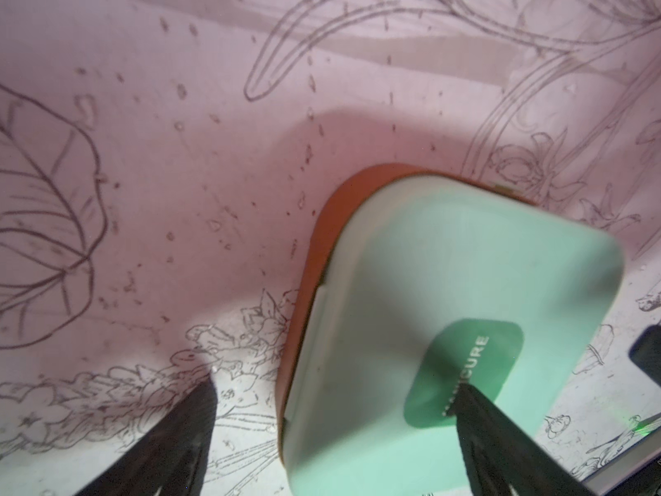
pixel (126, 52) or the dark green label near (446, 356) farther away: the dark green label near (446, 356)
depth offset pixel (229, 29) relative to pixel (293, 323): -29 mm
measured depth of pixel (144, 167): 70 mm
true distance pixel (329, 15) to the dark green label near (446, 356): 93 mm
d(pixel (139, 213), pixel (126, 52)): 34 mm
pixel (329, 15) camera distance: 69 mm
